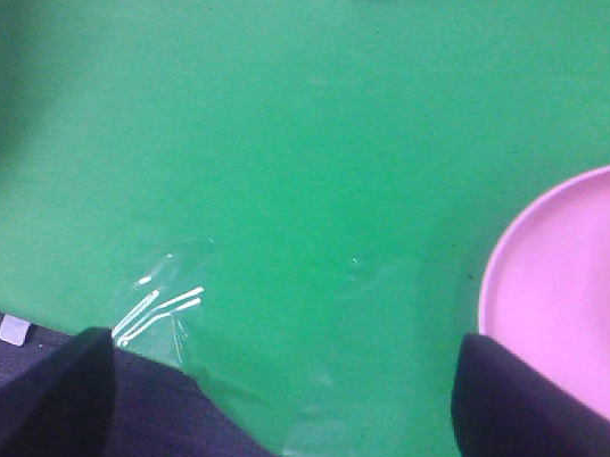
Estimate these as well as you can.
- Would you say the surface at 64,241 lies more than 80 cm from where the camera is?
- no
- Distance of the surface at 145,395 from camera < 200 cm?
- yes
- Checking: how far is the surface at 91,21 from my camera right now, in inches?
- 17.8 in
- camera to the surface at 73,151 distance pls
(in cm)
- 40.5 cm
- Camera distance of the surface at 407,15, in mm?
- 414 mm
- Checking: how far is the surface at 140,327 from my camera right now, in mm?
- 351 mm
